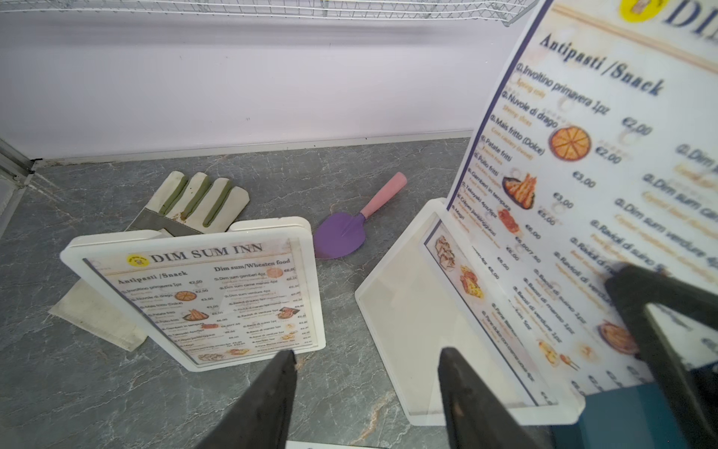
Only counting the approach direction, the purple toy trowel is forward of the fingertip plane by 0.31 m.
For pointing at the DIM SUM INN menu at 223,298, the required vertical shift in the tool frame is down.
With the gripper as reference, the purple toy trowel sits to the left.
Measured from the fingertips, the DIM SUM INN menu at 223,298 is 0.19 m away.
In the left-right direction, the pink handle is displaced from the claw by 0.06 m to the right.
